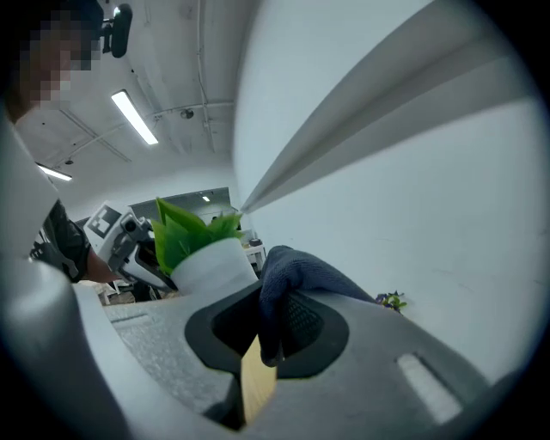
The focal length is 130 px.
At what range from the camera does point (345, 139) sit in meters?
0.405

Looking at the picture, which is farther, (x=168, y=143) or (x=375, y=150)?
(x=168, y=143)

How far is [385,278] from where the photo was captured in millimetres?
348

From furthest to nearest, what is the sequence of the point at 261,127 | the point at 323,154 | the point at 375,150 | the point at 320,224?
the point at 261,127 > the point at 320,224 > the point at 323,154 > the point at 375,150

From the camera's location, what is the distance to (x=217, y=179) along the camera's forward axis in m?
2.958

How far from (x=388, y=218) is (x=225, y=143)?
325.5 cm

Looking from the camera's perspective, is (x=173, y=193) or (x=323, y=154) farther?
(x=173, y=193)

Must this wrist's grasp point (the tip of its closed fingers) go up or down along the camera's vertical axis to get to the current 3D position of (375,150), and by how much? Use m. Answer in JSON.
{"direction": "up", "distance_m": 0.262}

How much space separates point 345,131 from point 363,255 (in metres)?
0.479

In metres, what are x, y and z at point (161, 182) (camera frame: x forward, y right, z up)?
(2.543, -2.724, 0.861)

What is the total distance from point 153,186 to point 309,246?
3.709m

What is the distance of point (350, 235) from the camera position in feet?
1.610

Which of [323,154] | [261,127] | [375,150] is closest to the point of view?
[375,150]

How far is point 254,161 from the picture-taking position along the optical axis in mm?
1036

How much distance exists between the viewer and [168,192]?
8.568ft

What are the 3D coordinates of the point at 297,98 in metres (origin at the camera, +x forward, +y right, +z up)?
(0.362, 0.089, 0.426)

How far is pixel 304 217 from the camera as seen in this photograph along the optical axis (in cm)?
80.5

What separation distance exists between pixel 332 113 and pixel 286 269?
482mm

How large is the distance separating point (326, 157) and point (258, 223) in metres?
1.682

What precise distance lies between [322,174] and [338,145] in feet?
0.500

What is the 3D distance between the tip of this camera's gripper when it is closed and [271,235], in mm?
1429

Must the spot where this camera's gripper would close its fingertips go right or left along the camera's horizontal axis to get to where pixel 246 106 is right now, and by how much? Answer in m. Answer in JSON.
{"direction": "left", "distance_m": 0.244}

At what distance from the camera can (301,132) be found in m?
0.436

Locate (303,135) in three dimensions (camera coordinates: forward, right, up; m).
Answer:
(0.456, 0.122, 0.326)

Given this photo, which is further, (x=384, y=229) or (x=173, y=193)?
(x=173, y=193)

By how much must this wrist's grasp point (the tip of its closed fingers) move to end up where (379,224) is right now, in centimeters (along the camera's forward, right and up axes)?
(25.3, 36.0, 3.0)

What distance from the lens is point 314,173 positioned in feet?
2.077
